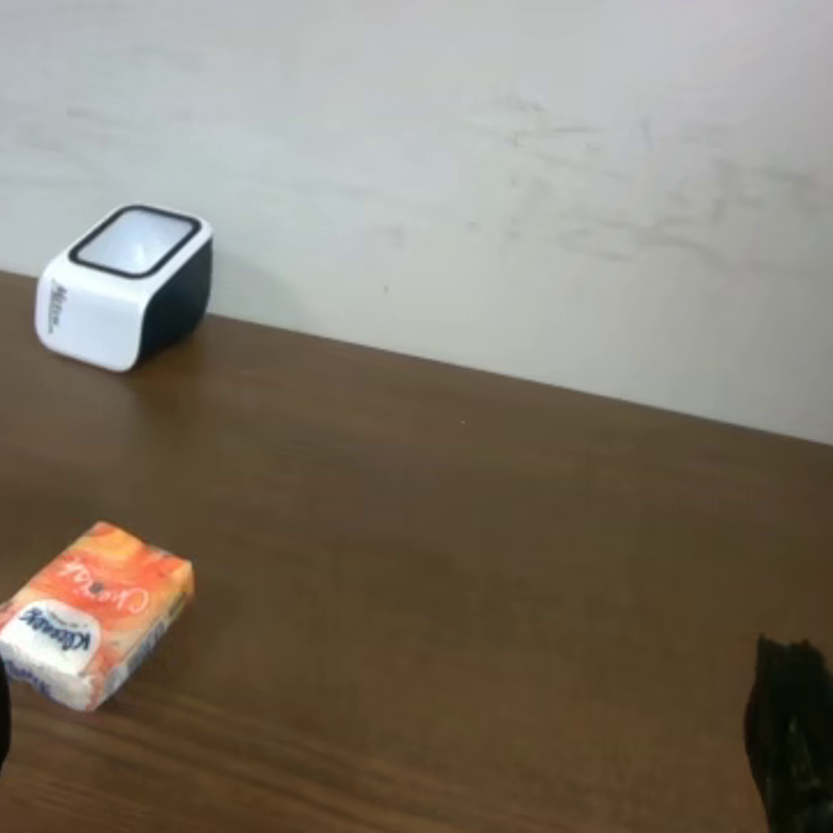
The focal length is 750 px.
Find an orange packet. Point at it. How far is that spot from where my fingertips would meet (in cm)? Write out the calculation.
Where the fingertips would meet: pixel (355, 689), depth ≈ 9.5 cm
Orange packet: pixel (77, 628), depth ≈ 29.2 cm
Ahead = object depth - fingertip depth = 29.2 - 9.5 = 19.7 cm
Right of the fingertips ≈ -10.9 cm
Down from the fingertips ≈ 4.9 cm
Straight-line distance = √(ahead² + right² + down²) = √(19.7² + (-10.9)² + 4.9²) = 23.0 cm
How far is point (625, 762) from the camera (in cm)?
30.4
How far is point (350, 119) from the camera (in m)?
0.567
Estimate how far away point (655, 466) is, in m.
0.530
